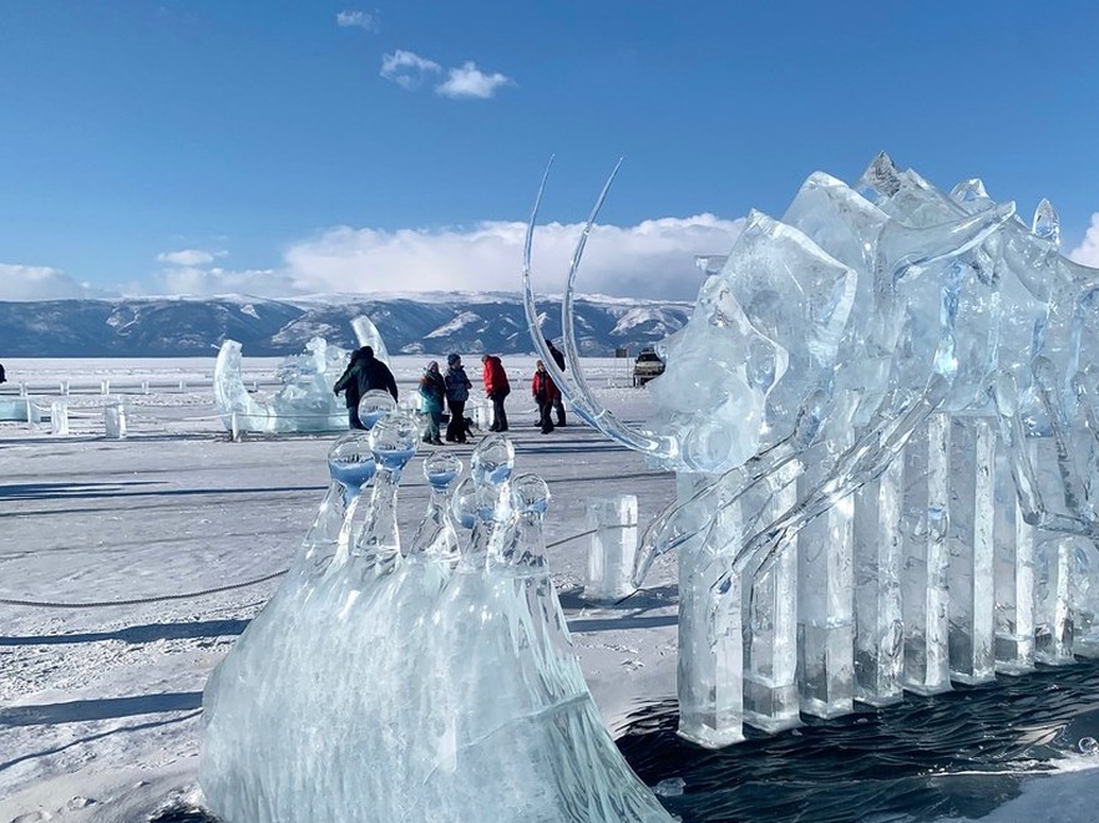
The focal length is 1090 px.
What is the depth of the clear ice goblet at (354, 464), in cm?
335.5
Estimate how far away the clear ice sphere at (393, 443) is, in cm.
330.3
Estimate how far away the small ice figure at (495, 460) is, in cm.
314.8
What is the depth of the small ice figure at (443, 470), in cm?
332.4
